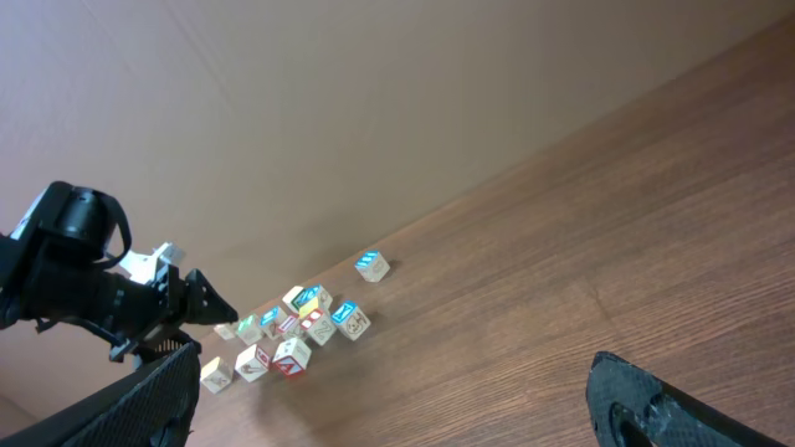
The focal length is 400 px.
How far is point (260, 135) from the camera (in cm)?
59.2
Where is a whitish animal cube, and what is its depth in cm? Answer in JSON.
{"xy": [370, 265], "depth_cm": 54.5}
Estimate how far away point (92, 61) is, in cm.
54.9
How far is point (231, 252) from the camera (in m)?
0.682
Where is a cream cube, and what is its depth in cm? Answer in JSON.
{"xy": [216, 371], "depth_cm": 54.1}
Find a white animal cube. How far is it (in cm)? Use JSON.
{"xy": [349, 317], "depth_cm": 45.9}
